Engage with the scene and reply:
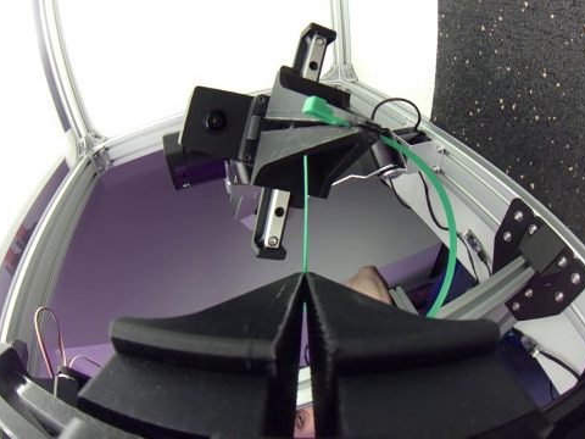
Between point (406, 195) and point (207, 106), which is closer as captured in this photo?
point (207, 106)

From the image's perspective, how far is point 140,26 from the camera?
0.481m

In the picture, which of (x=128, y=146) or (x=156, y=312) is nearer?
(x=128, y=146)

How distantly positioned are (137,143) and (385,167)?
2.052 ft

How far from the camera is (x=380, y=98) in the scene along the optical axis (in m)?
0.552

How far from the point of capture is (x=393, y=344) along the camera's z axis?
0.127 ft

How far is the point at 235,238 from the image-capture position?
5.459ft

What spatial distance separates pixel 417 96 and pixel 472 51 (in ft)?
0.602

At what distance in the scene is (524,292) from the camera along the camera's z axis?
0.899ft

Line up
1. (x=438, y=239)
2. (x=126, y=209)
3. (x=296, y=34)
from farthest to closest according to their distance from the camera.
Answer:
(x=126, y=209), (x=438, y=239), (x=296, y=34)

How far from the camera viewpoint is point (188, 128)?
17.2 cm

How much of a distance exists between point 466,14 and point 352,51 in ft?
1.371

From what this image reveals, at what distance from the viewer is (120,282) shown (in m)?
1.464

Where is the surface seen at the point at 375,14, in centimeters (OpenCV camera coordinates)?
(17.8, -45.0, 46.5)

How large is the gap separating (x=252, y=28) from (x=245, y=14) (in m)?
0.046

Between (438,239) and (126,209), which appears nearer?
(438,239)

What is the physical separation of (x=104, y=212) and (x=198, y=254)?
99.5 cm

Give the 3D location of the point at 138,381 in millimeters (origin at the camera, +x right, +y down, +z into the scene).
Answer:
(-26, 28, 36)

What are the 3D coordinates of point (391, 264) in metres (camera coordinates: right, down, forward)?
(0.544, 0.250, 1.449)

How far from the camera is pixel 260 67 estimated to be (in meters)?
0.649

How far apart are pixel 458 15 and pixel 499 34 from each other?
79 millimetres

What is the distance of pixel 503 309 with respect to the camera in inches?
12.55

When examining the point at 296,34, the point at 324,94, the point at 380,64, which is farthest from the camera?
the point at 296,34
